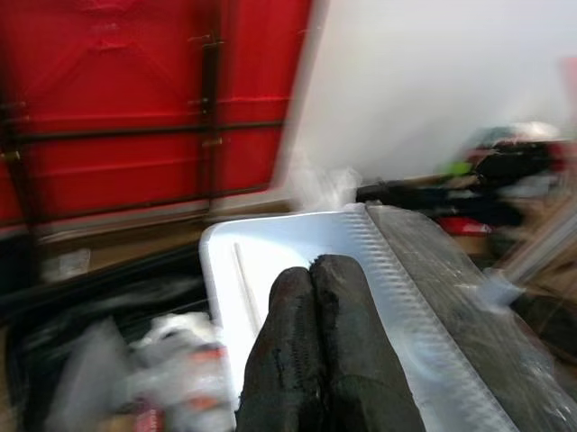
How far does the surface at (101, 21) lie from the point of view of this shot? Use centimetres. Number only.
64.0
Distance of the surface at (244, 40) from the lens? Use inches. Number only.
30.6
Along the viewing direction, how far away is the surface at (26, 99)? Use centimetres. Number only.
67.3
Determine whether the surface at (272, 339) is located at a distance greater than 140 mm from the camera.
no
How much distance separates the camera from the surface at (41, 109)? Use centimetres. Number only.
69.6
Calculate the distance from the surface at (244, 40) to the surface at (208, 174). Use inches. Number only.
13.2
